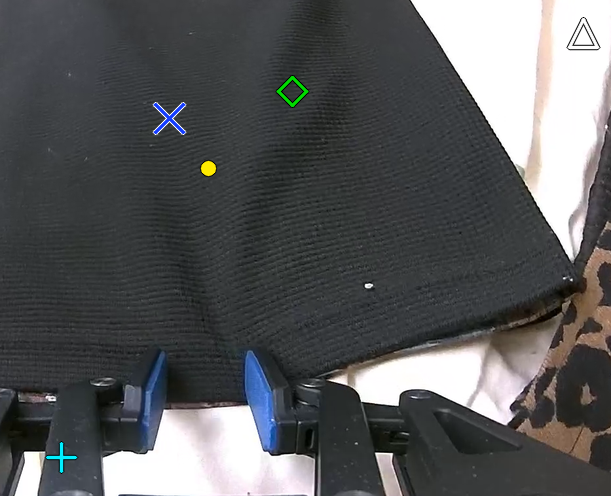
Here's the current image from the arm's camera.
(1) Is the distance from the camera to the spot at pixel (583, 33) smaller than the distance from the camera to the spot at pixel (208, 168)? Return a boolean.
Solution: False
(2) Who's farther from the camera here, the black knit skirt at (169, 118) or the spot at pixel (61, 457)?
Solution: black knit skirt at (169, 118)
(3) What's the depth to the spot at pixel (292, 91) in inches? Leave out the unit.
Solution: 7.9
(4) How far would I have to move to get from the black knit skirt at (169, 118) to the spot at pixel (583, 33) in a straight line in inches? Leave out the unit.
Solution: 9.0
